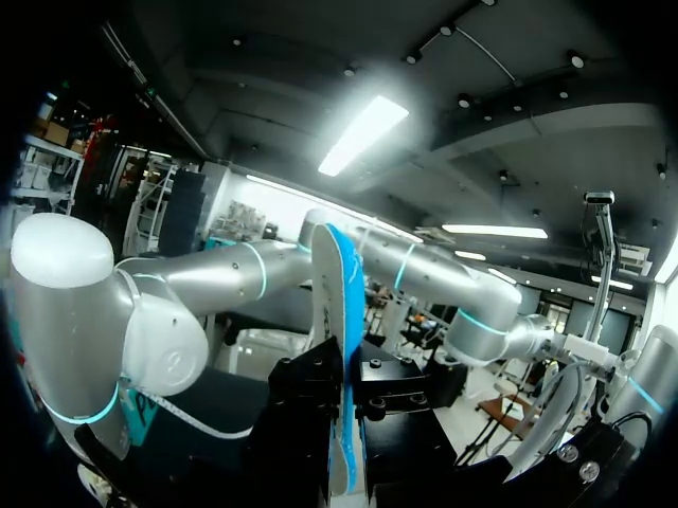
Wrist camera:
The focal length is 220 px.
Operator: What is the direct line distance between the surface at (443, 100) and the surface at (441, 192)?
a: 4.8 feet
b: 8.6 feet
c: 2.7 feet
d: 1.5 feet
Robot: b
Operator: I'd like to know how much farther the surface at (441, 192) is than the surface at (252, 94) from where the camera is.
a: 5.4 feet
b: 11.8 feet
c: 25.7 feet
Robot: a
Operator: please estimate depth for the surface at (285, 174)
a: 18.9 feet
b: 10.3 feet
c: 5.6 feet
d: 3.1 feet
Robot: a
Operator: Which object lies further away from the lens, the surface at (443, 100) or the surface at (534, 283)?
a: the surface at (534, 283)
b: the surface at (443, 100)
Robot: a
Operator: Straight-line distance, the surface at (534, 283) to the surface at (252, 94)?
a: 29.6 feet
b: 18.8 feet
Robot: a
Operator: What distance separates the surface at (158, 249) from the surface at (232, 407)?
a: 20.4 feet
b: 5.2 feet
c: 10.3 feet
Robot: b
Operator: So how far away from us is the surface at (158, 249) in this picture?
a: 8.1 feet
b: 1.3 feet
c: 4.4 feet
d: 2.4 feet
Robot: c
